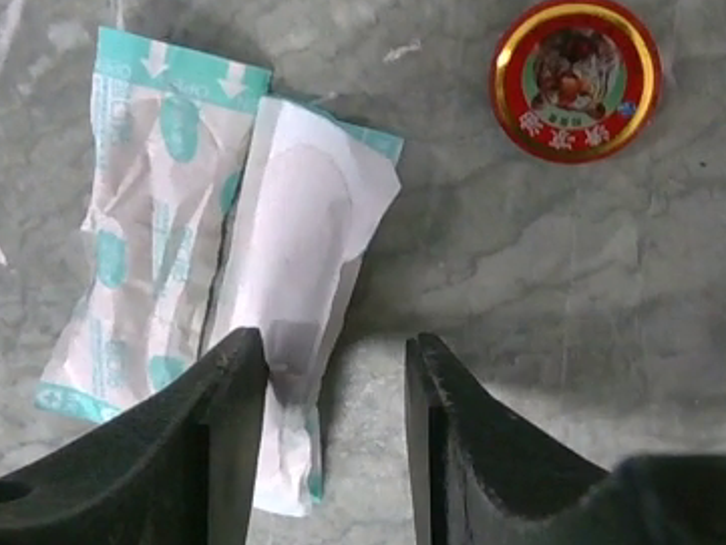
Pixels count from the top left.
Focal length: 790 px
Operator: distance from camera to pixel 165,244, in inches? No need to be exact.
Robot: That's 6 in.
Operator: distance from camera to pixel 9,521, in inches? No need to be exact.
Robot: That's 2 in.
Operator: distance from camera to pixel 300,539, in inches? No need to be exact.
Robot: That's 7 in.
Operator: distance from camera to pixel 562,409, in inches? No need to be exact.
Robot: That's 6 in.
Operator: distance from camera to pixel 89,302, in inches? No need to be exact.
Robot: That's 6 in.
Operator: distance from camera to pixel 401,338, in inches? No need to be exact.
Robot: That's 6 in.
